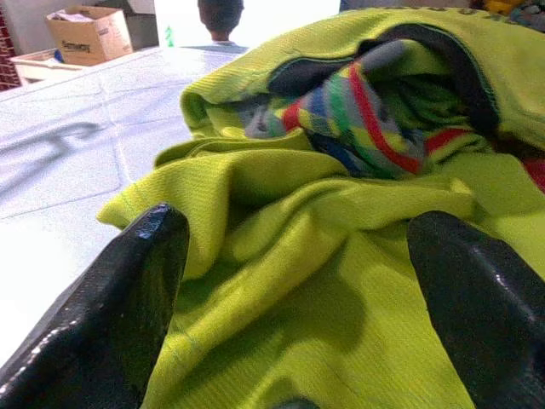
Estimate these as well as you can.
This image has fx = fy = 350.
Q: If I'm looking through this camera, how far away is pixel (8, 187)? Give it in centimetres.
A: About 23.0 cm
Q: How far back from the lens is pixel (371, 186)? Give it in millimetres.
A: About 143 mm
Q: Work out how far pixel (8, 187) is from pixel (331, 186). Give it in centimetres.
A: About 22.1 cm
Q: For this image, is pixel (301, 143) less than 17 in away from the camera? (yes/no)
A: Yes
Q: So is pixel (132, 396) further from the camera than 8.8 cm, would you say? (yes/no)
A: No
